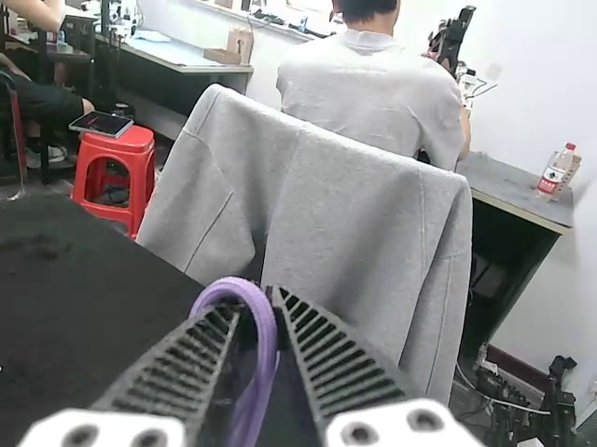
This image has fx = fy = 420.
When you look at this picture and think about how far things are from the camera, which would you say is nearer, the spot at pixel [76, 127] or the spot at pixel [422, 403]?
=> spot at pixel [422, 403]
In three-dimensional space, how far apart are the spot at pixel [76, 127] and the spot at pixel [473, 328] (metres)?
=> 1.72
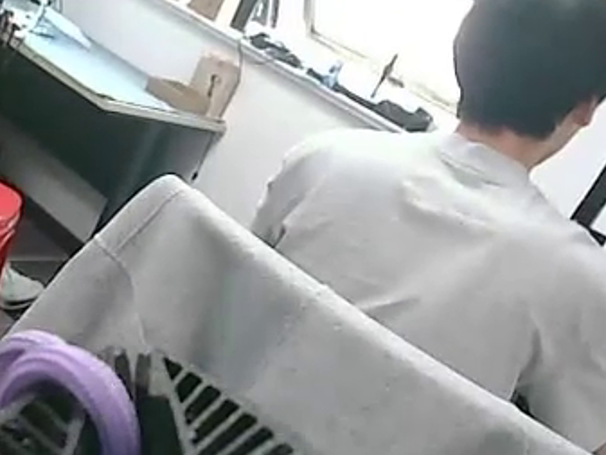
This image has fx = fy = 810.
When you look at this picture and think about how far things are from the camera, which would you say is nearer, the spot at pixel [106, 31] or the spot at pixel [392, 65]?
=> spot at pixel [392, 65]
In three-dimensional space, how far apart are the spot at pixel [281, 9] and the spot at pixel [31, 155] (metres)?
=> 0.86
